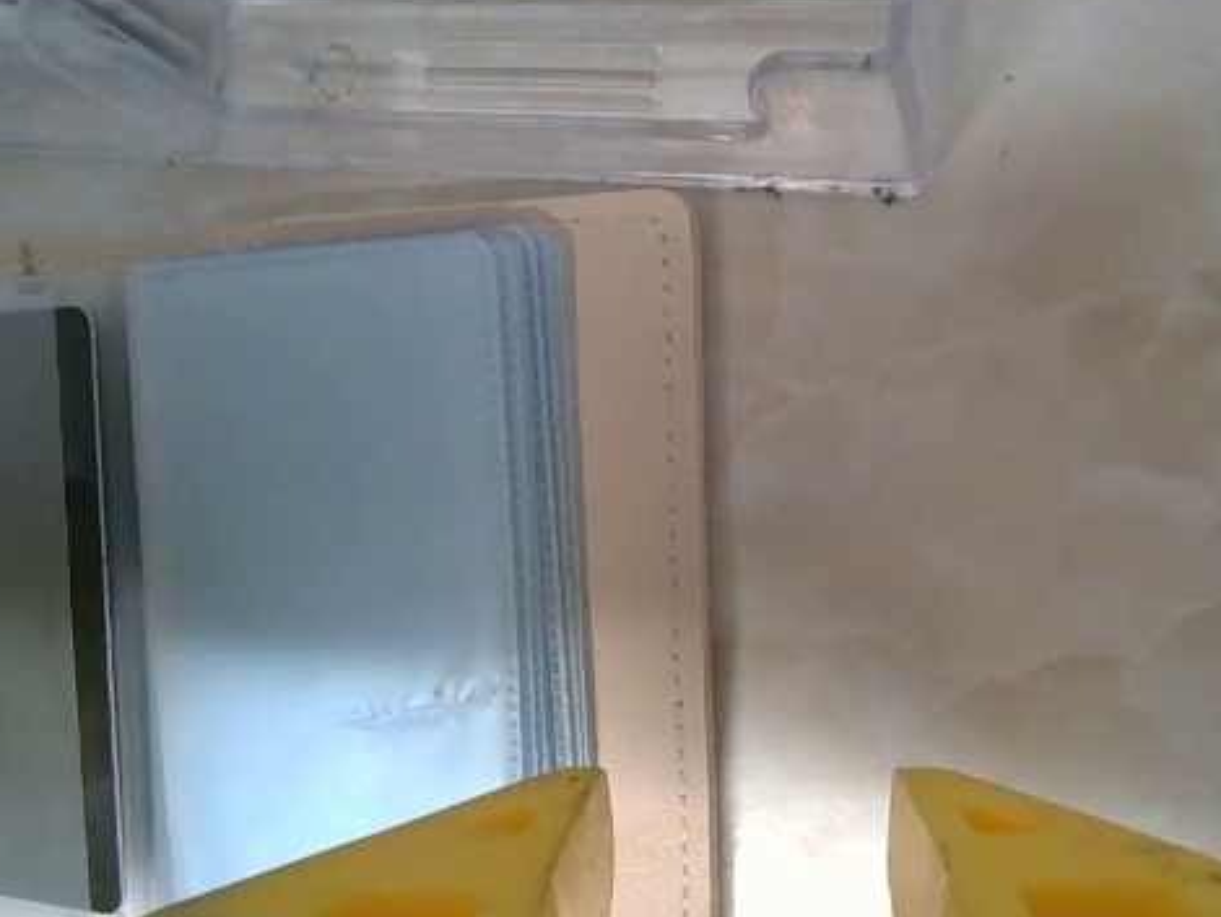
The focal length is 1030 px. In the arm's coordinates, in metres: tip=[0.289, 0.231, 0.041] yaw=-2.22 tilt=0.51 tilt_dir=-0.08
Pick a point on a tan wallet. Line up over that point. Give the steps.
Tan wallet: pixel (661, 580)
Going straight down, the gripper lands at: (826, 715)
Gap right in the image ≈ -0.021 m
Gap up in the image ≈ 0.016 m
Image right, in the arm's axes = (cos(yaw), sin(yaw)) = (cos(-2.22), sin(-2.22)) = (-0.605, -0.797)
Image up, in the arm's axes = (-sin(yaw), cos(yaw)) = (0.797, -0.605)
Move = gap right × image right + gap up × image up = -0.021 × (-0.605, -0.797) + 0.016 × (0.797, -0.605) = (0.025, 0.007) m
Target = tip + move = (0.289, 0.231) + (0.025, 0.007) = (0.314, 0.238) m
Length of the move = √(0.025² + 0.007²) = 0.026 m
Lined up before the move (within 0.02 m)? 0.026 ≥ 0.02, so no
